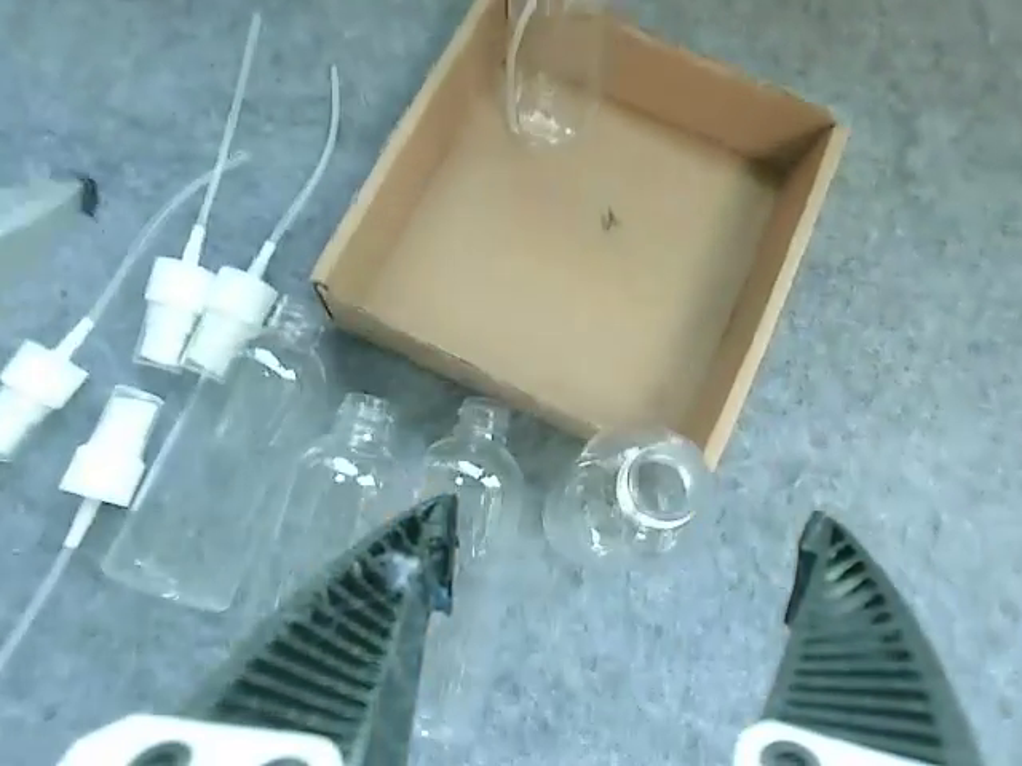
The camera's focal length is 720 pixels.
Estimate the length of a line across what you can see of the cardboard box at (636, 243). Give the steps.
True size: about 15.3 cm
Edge pixels: (390, 139), (781, 305)
Apparent size = sqrt((781 - 390)^2 + (305 - 139)^2) = 425 px
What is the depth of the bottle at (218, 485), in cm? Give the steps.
True size: about 11.6 cm
Edge pixels: (162, 596), (307, 312)
Apparent size = sqrt((307 - 162)^2 + (596 - 312)^2) = 319 px
Depth = focal length * true size / apparent size = 720 * 11.6 / 319 = 26.2 cm
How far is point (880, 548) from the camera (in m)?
0.28
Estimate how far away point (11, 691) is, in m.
0.24
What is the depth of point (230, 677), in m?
0.08
